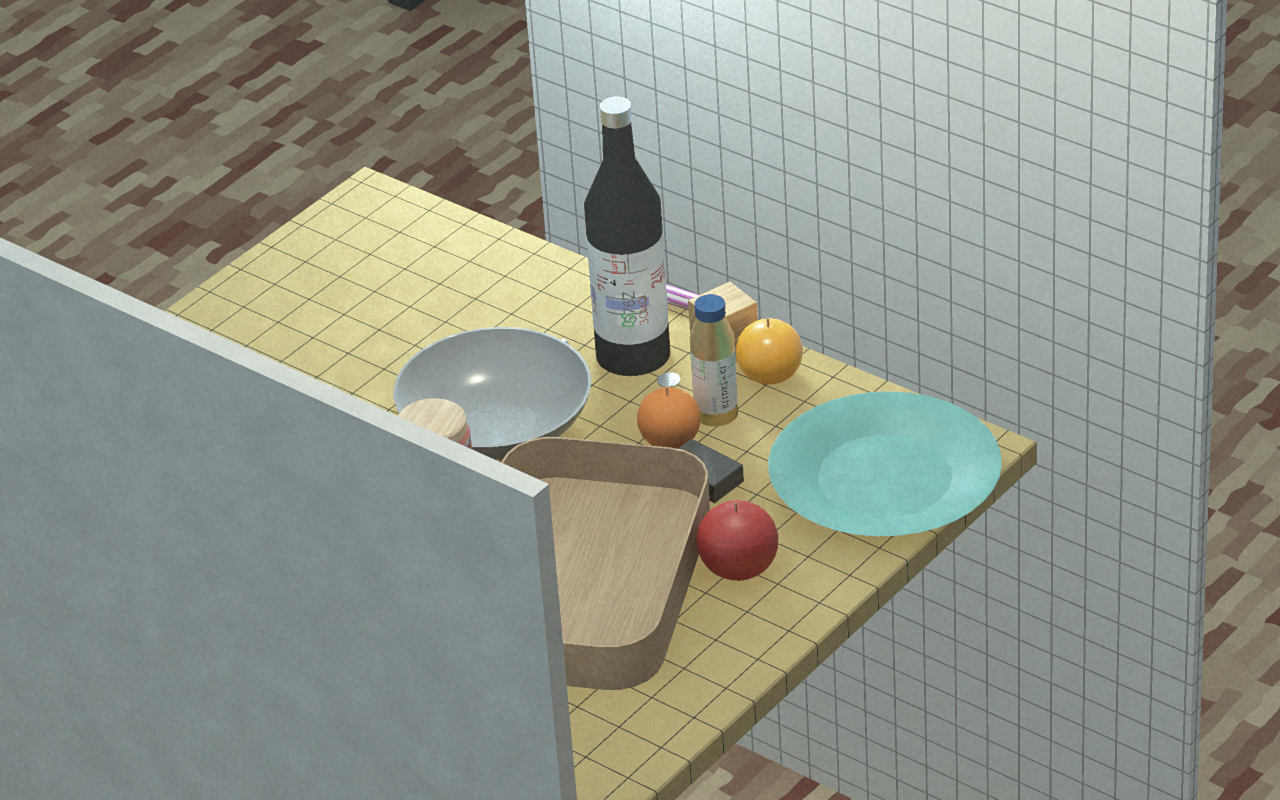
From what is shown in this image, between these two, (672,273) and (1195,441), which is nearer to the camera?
(1195,441)

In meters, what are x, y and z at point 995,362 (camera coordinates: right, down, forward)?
(0.385, -0.041, 4.373)

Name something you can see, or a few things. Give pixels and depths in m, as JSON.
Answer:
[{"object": "plate", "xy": [884, 463], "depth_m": 3.927}, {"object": "coin", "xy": [668, 380], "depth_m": 4.057}]

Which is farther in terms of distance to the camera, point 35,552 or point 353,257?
point 353,257

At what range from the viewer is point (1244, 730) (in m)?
5.00

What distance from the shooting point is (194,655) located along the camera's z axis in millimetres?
3687

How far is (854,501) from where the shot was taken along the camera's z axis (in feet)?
12.74

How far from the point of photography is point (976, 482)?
3.88m

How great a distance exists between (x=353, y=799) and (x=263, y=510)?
12.33 inches

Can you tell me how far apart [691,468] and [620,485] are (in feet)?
0.26

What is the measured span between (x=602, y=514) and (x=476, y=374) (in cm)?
25.3

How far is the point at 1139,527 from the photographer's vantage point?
14.321 feet

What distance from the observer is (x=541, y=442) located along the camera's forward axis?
391.4 cm

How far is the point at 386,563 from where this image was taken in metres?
3.41

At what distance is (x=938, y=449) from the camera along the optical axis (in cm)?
393.9

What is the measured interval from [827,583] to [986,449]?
0.23m

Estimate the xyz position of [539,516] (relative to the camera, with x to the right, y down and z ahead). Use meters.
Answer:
(-0.081, 0.094, 3.249)

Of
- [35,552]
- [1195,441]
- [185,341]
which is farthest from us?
[1195,441]
